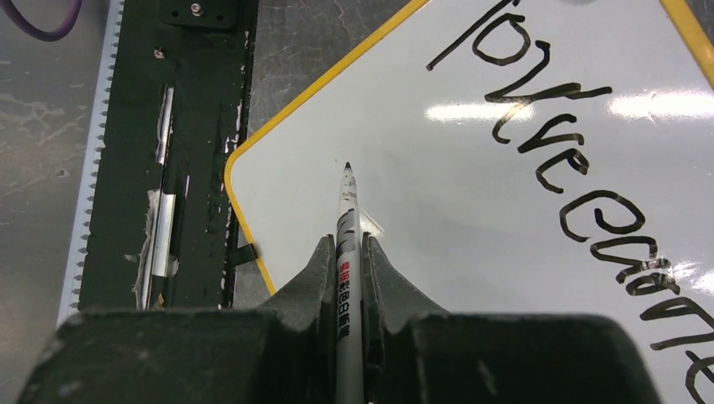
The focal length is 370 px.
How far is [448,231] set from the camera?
20.2cm

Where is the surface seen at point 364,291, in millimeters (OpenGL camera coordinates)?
(2, -22, -90)

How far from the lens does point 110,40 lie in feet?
1.08

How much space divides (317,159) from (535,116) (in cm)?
13.2

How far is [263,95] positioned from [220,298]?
0.605 ft

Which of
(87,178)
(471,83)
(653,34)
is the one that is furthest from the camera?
(87,178)

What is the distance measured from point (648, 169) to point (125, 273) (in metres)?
0.35

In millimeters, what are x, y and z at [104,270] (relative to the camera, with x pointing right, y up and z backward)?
(-205, -55, -295)

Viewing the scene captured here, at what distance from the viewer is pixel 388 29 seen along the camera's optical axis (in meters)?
0.20

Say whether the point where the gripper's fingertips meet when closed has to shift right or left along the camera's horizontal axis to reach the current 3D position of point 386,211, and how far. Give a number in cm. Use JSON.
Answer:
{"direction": "right", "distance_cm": 2.1}

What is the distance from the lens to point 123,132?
314mm

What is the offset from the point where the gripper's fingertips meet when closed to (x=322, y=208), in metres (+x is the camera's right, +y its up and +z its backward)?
(-0.021, 0.013, -0.097)

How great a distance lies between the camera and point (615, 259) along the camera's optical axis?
0.533 ft

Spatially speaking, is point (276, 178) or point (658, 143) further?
point (276, 178)

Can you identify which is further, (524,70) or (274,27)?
(274,27)

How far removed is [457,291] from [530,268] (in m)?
0.04

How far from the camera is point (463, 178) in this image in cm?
19.3

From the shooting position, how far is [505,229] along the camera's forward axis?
0.19 metres

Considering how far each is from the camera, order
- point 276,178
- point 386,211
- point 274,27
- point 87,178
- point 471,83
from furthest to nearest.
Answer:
point 274,27 > point 87,178 > point 276,178 > point 386,211 > point 471,83

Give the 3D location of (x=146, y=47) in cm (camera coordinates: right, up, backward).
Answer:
(-19.0, 14.2, -32.9)

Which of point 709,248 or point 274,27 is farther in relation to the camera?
point 274,27

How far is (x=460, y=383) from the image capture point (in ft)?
0.10

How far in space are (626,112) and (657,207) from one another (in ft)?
0.14

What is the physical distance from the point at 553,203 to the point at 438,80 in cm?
8.5

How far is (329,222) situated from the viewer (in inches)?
9.67

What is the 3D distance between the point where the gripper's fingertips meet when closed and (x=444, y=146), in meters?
0.08

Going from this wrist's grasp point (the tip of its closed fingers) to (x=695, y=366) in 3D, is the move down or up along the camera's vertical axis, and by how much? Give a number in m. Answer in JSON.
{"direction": "down", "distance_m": 0.053}
